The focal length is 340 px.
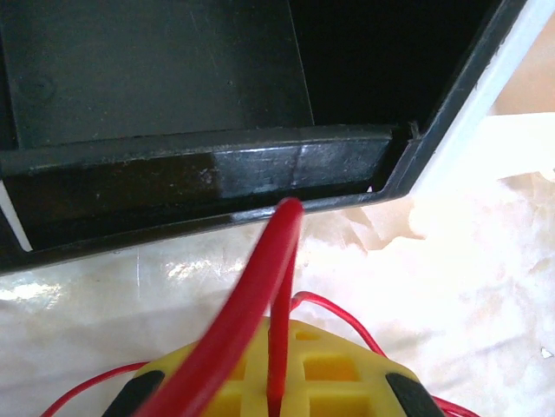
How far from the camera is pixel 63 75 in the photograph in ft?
0.328

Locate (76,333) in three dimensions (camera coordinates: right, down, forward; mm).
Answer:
(-55, 34, 95)

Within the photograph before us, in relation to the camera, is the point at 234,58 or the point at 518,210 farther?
the point at 518,210

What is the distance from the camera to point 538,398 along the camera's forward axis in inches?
6.89

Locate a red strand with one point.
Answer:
[247,299]

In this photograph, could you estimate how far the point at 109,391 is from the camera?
0.317 feet

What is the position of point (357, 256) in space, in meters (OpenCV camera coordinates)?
(0.035, 0.018, 0.139)

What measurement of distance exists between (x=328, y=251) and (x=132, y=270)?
0.071 metres

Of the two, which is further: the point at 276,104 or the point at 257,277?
the point at 276,104

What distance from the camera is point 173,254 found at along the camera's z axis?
0.109 m

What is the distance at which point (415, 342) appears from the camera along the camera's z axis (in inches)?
5.74

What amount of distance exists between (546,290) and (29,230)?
0.241 m

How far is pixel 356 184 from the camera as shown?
3.98 inches

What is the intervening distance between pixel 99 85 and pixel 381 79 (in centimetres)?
8.6

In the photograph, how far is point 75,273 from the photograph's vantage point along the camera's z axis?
0.097m

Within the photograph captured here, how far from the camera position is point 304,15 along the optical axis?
5.09 inches

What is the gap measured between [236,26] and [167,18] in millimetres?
25

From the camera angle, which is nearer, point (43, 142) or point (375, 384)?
point (375, 384)
